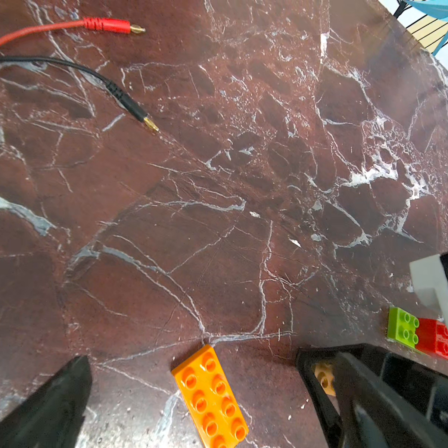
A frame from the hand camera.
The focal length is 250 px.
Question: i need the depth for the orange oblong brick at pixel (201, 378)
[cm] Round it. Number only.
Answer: 17

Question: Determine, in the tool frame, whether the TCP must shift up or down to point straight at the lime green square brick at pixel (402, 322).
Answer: down

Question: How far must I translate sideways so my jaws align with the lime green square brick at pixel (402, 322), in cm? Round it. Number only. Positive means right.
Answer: +21

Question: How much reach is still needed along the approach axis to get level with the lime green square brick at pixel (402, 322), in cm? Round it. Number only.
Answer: 13

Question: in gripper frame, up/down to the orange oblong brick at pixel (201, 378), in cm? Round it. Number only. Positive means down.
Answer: +8

